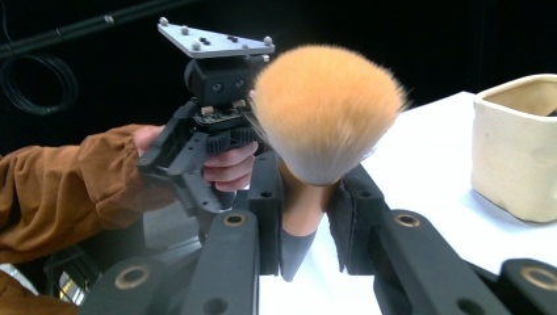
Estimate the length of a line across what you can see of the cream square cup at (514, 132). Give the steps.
Actual size ≈ 12.9 cm
Edges: (514, 80), (514, 214)
Size in pixels = 214 - 80 = 134 px
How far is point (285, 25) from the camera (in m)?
0.820
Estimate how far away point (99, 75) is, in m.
0.802
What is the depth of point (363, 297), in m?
0.242
